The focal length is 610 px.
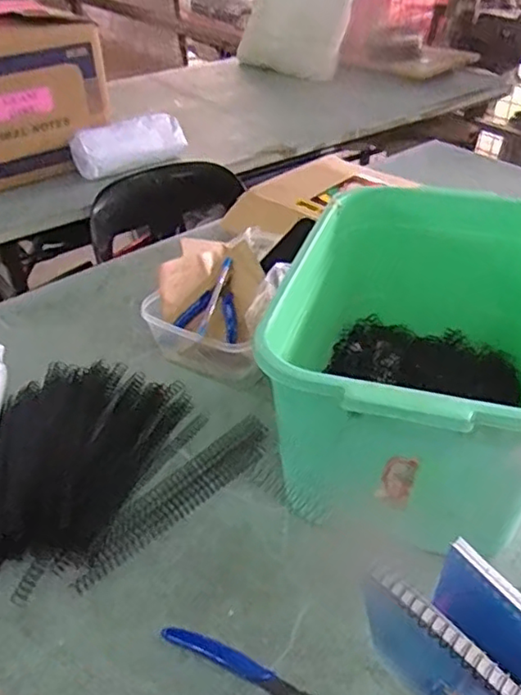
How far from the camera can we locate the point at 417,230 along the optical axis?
649 millimetres

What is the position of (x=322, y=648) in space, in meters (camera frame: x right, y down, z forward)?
(0.046, 0.226, 0.449)

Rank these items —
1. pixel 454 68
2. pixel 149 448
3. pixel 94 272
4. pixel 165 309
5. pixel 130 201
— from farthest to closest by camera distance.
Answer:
pixel 454 68 → pixel 130 201 → pixel 94 272 → pixel 165 309 → pixel 149 448

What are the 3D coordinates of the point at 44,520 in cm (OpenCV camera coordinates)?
(-18.4, 14.8, 52.6)

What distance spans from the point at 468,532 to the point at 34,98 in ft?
4.743

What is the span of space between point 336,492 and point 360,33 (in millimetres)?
2615

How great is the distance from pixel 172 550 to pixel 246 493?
8.7cm

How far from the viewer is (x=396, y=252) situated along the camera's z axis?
67.7 centimetres

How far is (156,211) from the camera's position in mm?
1524

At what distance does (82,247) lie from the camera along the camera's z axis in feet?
5.063

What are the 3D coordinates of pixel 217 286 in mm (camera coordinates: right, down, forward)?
(-53, -75, 769)

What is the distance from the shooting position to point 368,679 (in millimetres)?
426

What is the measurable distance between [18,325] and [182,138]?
101.0 centimetres

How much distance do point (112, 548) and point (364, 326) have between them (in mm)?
383

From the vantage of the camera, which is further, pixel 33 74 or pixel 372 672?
pixel 33 74

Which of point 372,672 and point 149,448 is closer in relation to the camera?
point 372,672

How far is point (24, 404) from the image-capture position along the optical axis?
2.091 feet

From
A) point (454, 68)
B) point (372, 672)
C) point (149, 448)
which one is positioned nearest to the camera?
point (372, 672)

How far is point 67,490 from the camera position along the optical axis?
0.547 m

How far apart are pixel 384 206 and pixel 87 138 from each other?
1137 mm

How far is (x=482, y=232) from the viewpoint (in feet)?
2.021

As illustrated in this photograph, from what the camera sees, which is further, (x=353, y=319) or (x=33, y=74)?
(x=33, y=74)

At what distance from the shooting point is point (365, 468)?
46.7 cm
